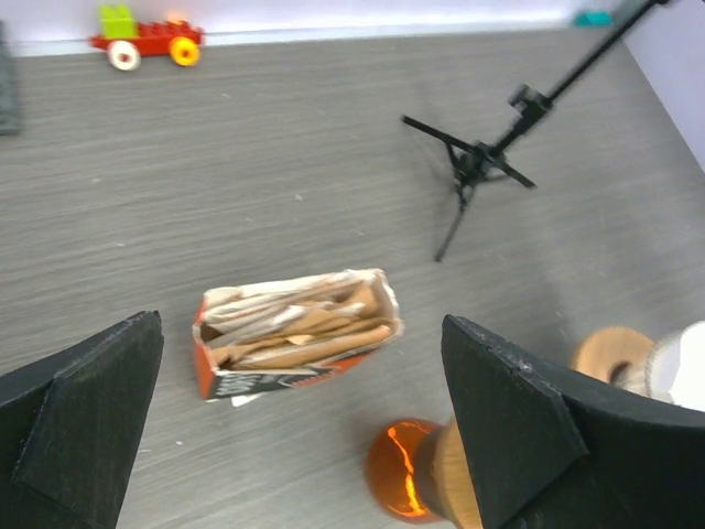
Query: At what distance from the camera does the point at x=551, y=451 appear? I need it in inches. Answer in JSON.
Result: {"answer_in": 3.4}
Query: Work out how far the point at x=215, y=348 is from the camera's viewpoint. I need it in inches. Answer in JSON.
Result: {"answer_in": 11.7}
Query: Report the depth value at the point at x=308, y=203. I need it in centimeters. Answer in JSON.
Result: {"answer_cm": 51.1}
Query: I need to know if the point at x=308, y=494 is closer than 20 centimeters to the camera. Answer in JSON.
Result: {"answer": false}
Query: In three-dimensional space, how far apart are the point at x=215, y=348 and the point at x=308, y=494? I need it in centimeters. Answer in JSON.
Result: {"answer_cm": 18.8}
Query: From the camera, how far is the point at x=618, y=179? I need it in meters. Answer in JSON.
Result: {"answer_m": 0.690}
